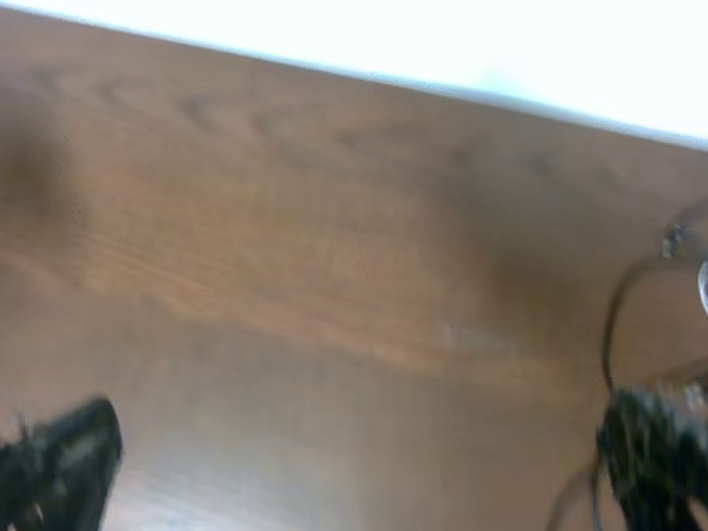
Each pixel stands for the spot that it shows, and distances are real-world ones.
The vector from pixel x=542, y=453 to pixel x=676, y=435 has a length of 0.422 metres.
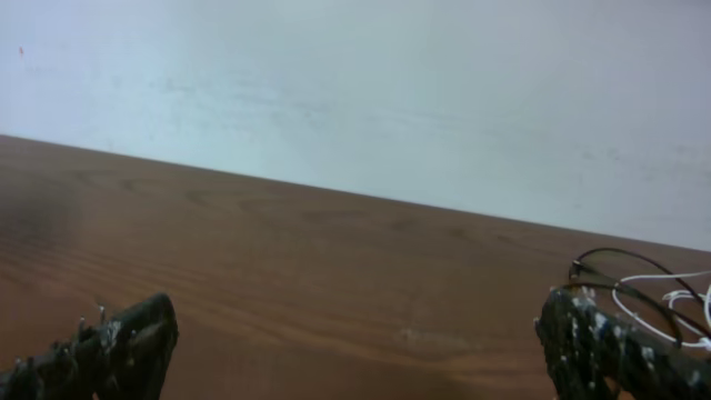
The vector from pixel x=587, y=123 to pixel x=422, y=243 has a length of 0.318 metres.
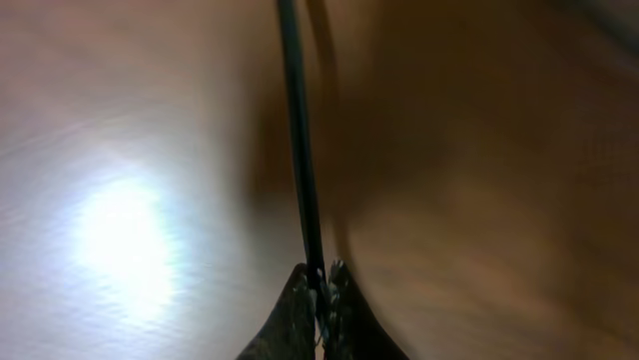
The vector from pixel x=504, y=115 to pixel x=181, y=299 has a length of 0.130 metres.
